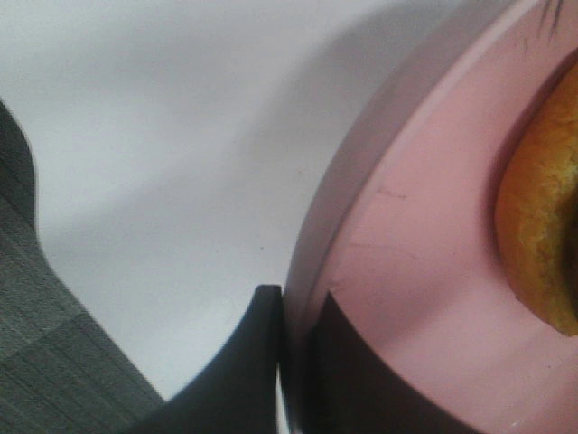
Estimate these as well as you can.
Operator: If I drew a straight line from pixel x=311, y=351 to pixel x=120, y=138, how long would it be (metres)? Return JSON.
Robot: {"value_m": 0.127}
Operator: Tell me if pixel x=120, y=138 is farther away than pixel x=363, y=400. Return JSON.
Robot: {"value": true}
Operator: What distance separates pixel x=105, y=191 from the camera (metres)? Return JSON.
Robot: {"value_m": 0.185}
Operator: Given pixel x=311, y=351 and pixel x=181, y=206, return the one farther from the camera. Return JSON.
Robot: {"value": "pixel x=181, y=206"}
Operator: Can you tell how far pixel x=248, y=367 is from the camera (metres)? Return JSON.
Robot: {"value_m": 0.078}
